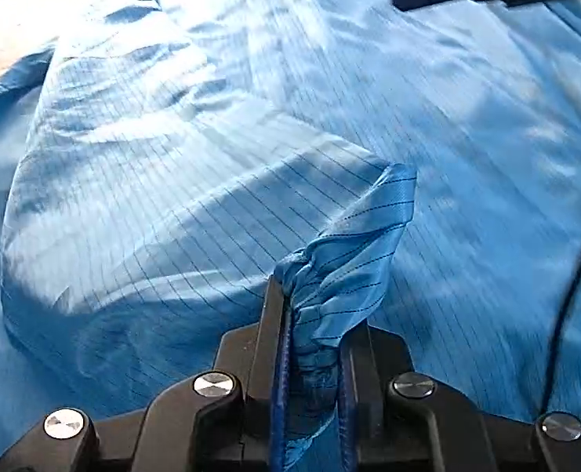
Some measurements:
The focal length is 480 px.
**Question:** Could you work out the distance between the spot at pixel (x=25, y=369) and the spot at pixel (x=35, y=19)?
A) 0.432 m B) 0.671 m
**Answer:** A

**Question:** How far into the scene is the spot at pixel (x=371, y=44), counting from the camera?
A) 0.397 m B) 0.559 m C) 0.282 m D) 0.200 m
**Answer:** A

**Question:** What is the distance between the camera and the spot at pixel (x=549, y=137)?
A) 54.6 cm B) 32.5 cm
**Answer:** B

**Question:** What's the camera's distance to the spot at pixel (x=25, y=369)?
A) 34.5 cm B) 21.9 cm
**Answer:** B

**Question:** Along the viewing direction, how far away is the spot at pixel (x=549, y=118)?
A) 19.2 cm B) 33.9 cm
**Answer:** B

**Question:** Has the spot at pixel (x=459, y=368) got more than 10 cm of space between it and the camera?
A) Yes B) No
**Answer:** A

